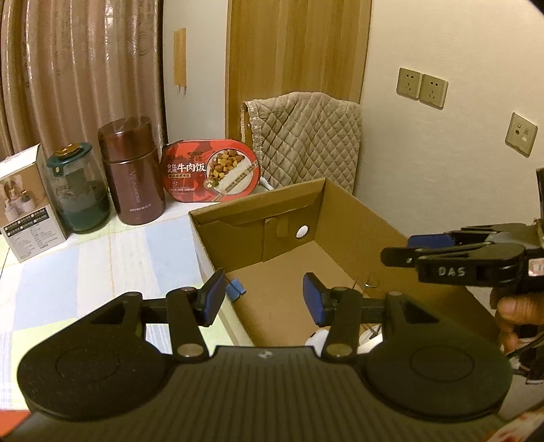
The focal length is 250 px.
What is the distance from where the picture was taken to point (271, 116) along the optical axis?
0.58 meters

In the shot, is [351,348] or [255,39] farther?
[255,39]

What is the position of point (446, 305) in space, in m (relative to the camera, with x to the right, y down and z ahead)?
(0.211, 0.104, 0.227)

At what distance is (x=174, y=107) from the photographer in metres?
1.00

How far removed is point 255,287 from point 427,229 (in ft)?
2.15

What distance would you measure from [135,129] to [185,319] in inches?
15.77

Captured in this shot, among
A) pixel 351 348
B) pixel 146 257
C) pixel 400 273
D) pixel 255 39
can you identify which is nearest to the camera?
pixel 351 348

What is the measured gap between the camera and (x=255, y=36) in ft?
1.61

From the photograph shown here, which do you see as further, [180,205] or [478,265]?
[180,205]

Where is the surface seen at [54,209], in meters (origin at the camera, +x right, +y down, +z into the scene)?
(-0.408, -0.011, 0.366)

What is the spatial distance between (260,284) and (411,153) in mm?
647

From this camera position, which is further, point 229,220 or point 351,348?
point 229,220

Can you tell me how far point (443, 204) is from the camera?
0.64 metres

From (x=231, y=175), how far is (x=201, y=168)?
0.212 ft

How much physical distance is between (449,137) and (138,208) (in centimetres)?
80.8

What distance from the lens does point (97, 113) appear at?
100.0cm

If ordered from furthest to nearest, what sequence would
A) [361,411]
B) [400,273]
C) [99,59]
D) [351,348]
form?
[99,59] → [400,273] → [351,348] → [361,411]

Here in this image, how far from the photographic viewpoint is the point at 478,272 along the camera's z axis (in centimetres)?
11.7

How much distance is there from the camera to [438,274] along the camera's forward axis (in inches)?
5.67

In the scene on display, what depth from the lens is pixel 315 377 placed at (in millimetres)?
50

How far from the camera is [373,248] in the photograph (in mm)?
326

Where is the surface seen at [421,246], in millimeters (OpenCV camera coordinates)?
(162, 32, 227)

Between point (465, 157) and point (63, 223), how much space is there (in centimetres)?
100.2
